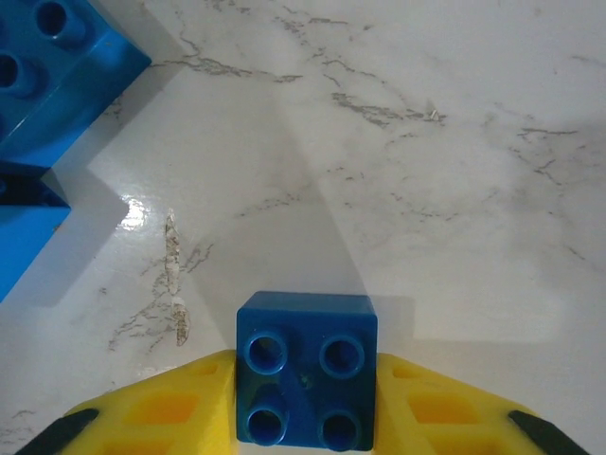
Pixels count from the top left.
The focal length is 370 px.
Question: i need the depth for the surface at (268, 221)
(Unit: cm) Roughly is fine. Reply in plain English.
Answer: In camera coordinates, the surface at (268, 221) has a depth of 10 cm.

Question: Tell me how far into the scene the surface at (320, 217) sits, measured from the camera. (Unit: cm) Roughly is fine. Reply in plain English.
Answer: The camera is separated from the surface at (320, 217) by 10 cm.

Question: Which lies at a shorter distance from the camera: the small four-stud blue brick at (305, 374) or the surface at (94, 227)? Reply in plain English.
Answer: In this photo, of the small four-stud blue brick at (305, 374) and the surface at (94, 227), the one closer to the camera is the small four-stud blue brick at (305, 374).

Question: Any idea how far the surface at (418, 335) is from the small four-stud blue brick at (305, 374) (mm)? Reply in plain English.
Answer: The straight-line distance between the surface at (418, 335) and the small four-stud blue brick at (305, 374) is 35 mm.

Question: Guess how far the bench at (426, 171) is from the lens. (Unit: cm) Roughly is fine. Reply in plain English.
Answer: Along the camera's viewing axis, the bench at (426, 171) is 10 cm out.

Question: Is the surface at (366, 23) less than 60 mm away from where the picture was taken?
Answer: no

